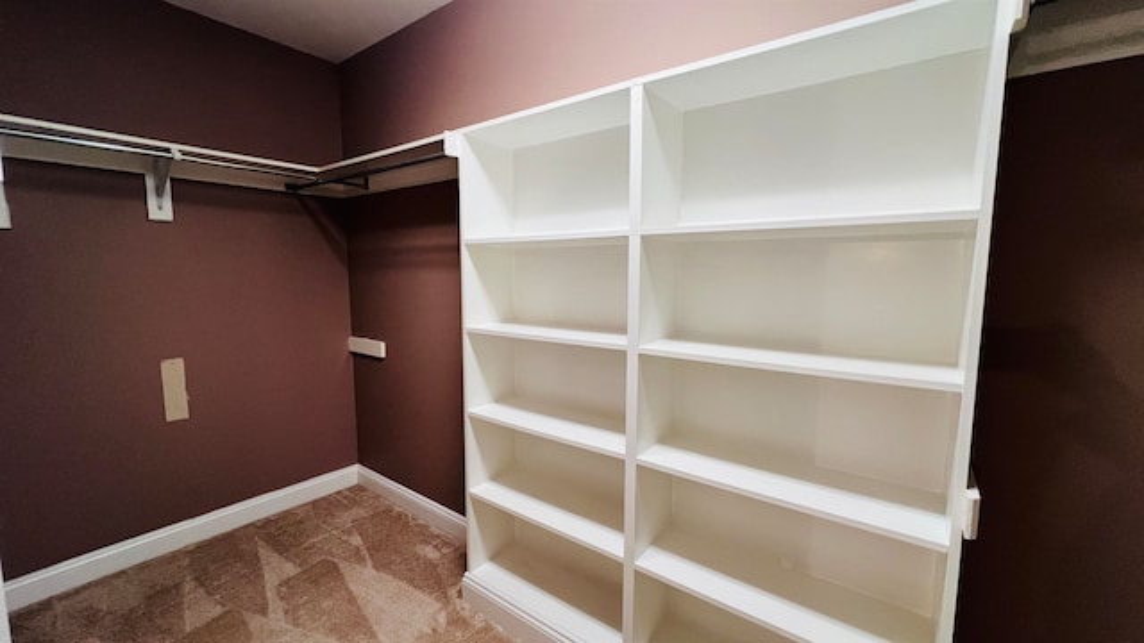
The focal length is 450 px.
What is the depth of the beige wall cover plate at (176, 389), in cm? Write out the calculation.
Edges: (172, 357), (178, 421)
Actual size ~ 31.8 cm
Size in the image = sqrt((178 - 172)**2 + (421 - 357)**2) = 64 px
Depth = focal length * actual size / size in the image = 450 * 31.8 / 64 = 223.6 cm
